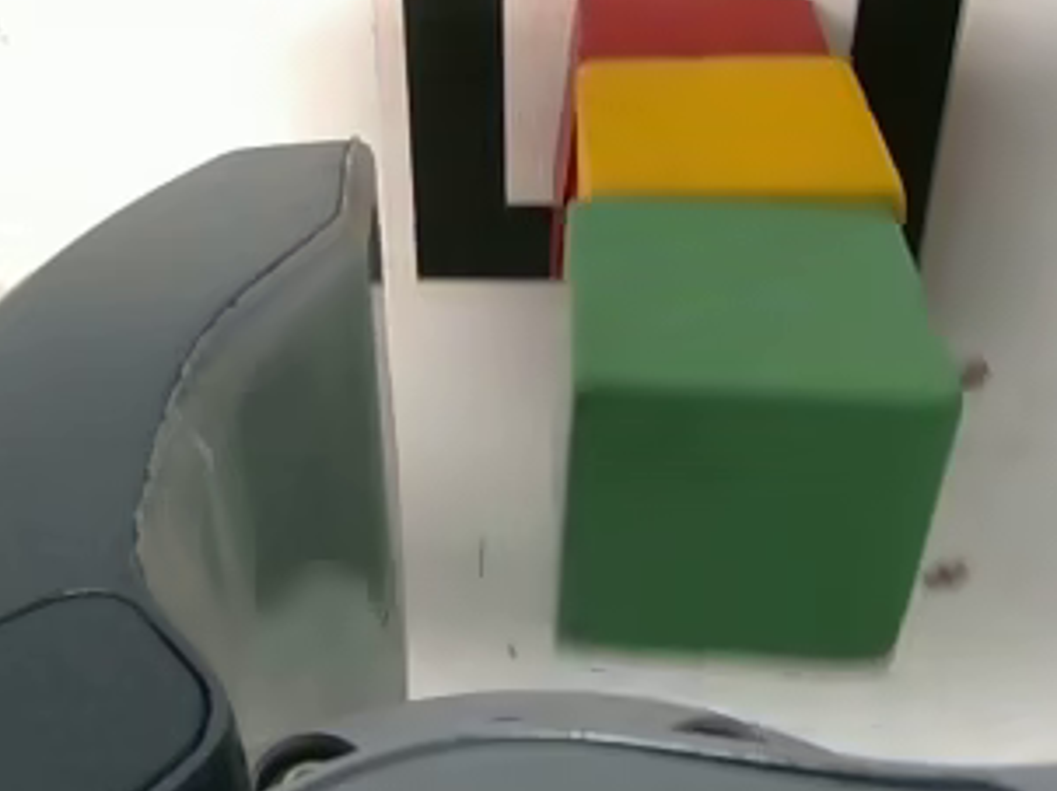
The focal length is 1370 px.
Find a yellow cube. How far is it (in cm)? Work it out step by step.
Position in the image: (666, 124)
Endpoints: (580, 119), (881, 139)
Apparent span = √((881 − 580)² + (139 − 119)²) = 302 px
Physical span ≈ 4.0 cm
Depth = focal length × physical span / apparent span = 1370 × 4.0 / 302 = 18.1 cm
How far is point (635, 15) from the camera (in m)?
0.228
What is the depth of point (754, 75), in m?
0.201
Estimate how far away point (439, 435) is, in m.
0.300
